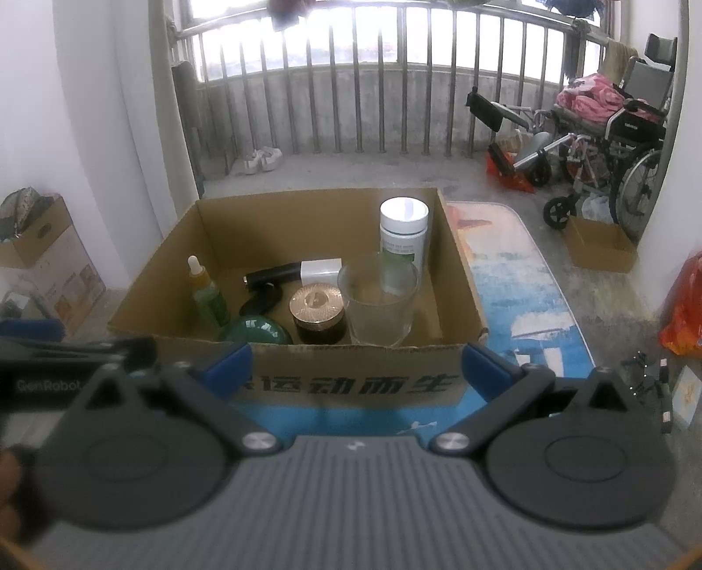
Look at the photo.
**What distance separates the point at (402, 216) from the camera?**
33.3 centimetres.

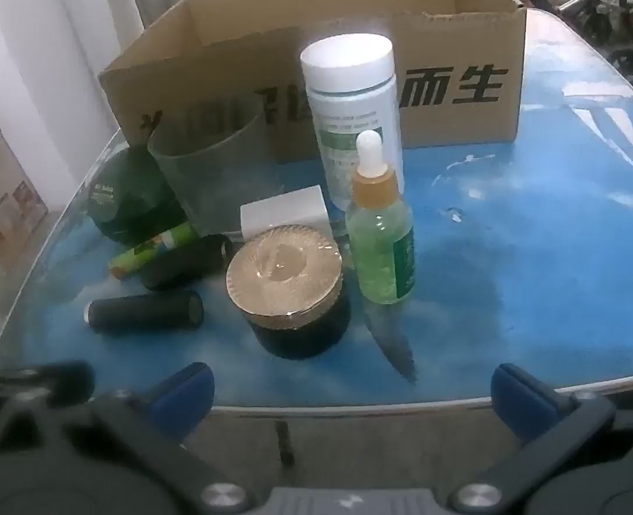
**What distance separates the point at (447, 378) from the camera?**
22.8 centimetres.

